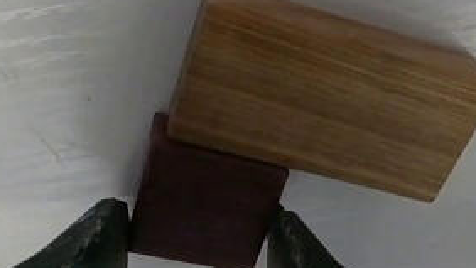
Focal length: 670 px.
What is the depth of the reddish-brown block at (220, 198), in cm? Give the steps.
Actual size: about 2.9 cm
Endpoints: (141, 181), (272, 209)
Apparent size = sqrt((272 - 141)^2 + (209 - 181)^2) = 134 px
Depth = focal length * actual size / apparent size = 670 * 2.9 / 134 = 14.5 cm
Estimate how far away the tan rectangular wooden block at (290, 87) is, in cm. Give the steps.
Actual size: about 5.9 cm
Endpoints: (185, 56), (469, 140)
Apparent size = sqrt((469 - 185)^2 + (140 - 56)^2) = 296 px
Depth = focal length * actual size / apparent size = 670 * 5.9 / 296 = 13.4 cm
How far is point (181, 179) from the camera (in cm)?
14.0
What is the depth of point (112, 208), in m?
0.142
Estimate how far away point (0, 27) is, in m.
0.133
